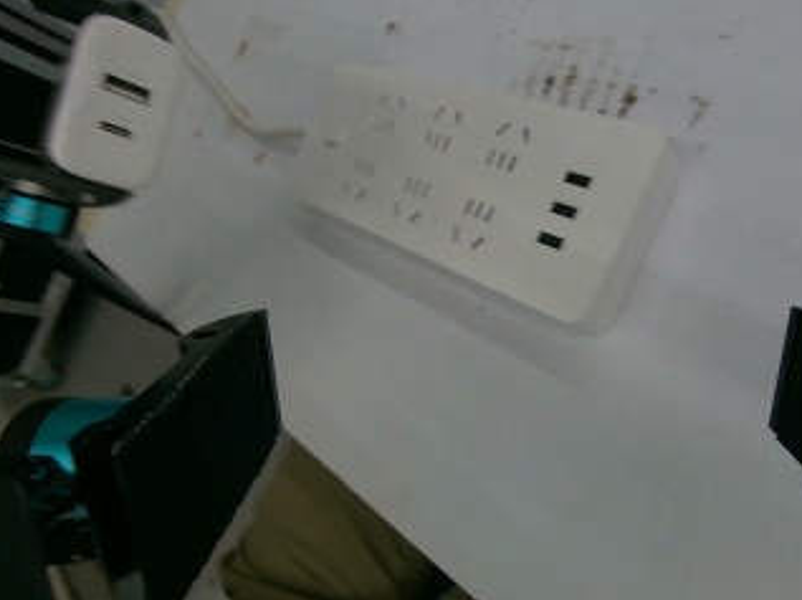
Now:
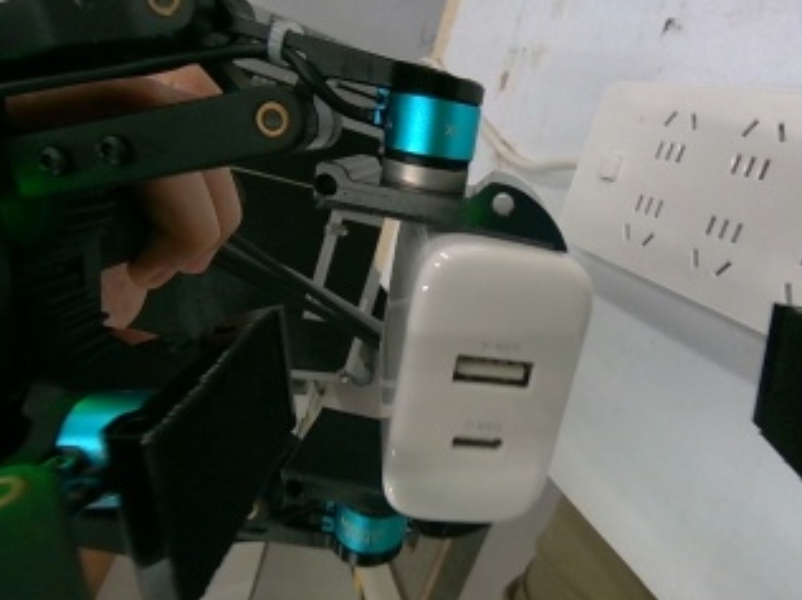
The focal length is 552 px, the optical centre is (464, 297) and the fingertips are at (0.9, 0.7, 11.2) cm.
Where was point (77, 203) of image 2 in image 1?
out of view
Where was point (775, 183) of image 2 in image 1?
[452, 155]
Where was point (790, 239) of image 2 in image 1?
[459, 195]
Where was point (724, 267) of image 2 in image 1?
[415, 215]
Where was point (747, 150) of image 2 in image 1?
[436, 129]
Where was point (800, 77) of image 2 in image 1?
[475, 83]
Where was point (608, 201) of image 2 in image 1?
[331, 162]
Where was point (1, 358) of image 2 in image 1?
out of view
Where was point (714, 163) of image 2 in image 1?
[414, 137]
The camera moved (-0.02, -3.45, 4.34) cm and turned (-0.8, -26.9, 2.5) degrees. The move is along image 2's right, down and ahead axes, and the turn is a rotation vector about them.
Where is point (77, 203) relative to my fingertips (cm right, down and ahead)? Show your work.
In image 1: out of view, so can't triangulate
Estimated depth ~ 8.3 cm
Right of the camera = (x - centre x) * depth / focal length = (77 - 464) * 8.3 / 552 = -5.8 cm
Down from the camera = (y - centre y) * depth / focal length = (203 - 297) * 8.3 / 552 = -1.4 cm
Offset = (right, down, depth) - fingertips = (-5.8, -1.4, 8.3) - (0.9, 0.7, 11.2) = (-6.7, -2.1, -2.9) cm
Would the fingertips close on that exact spot? no
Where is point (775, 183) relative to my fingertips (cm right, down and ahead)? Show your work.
In image 1: (452, 155)
Lens distortion: small
With the camera's turn undone = (452, 155) rotated by (0.8, 26.9, -2.5) degrees = (722, 126)
Parallax in y = 126 - 183 = -57 px
Pixels from centre = 126 - 297 = -171 px
Depth = (focal length * move down - pixels from centre * move ahead) / parallax = (552 * (-3.45) - (-171) * 4.34) / (-57) = (-1904.4 - (-742.14)) / (-57) = -1162.26 / (-57) = 20.4 cm
Right of the camera = (x - centre x) * depth / focal length = (775 - 464) * 20.4 / 552 = 11.5 cm
Down from the camera = (y - centre y) * depth / focal length = (183 - 297) * 20.4 / 552 = -4.2 cm
Offset = (right, down, depth) - fingertips = (11.5, -4.2, 20.4) - (0.9, 0.7, 11.2) = (10.6, -4.9, 9.2) cm
Would the fingertips close on that exact spot? no
